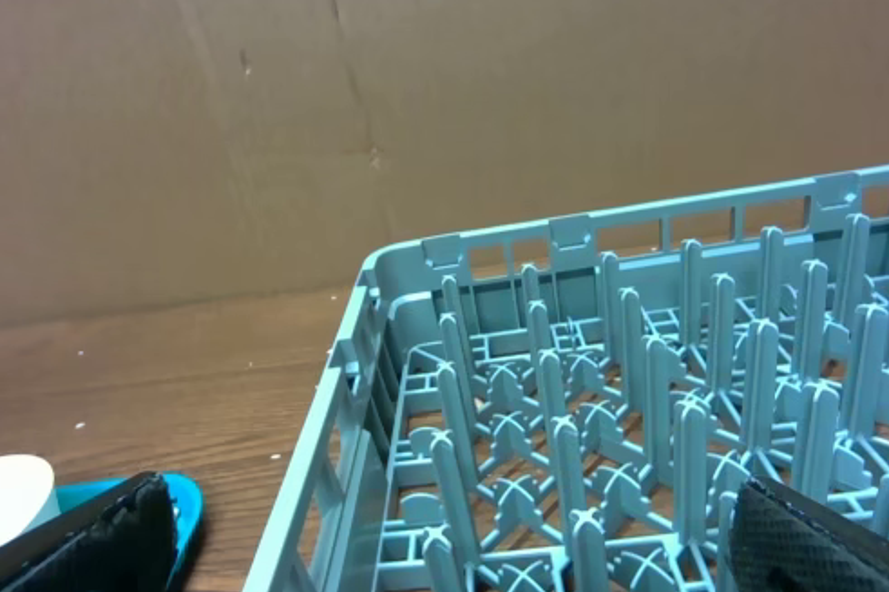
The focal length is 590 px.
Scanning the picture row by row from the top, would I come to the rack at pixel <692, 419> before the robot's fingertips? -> yes
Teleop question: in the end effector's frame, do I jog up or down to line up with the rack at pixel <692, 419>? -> down
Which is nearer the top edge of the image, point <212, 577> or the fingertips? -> the fingertips
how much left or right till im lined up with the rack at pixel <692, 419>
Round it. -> 4 inches to the right
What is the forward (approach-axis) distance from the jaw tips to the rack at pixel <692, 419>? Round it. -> 5 inches
